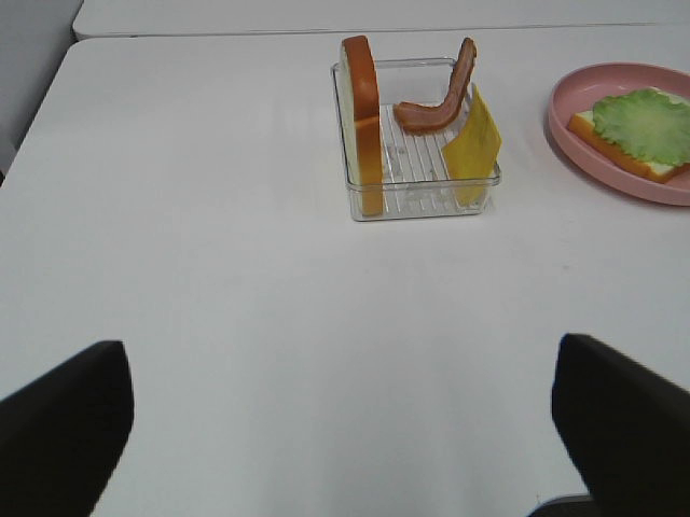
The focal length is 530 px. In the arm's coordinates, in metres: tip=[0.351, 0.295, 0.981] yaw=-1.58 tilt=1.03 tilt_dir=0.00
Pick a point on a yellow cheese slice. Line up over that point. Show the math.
Yellow cheese slice: at (470, 153)
Where the gripper would land: below the image
Error right in the image ≈ 0.122 m
Error up in the image ≈ 0.319 m
Image right, in the arm's axes = (cos(yaw), sin(yaw)) = (cos(-1.58), sin(-1.58)) = (-0.009, -1.000)
Image up, in the arm's axes = (-sin(yaw), cos(yaw)) = (1.000, -0.009)
Move = error right * image right + error up * image up = 0.122 * (-0.009, -1.000) + 0.319 * (1.000, -0.009) = (0.318, -0.125) m
Goal = tip + move = (0.351, 0.295) + (0.318, -0.125) = (0.669, 0.170) m
Length of the move = sqrt(0.318^2 + (-0.125)^2) = 0.342 m
Already lined up (within 0.02 m)? 0.342 >= 0.02, so no
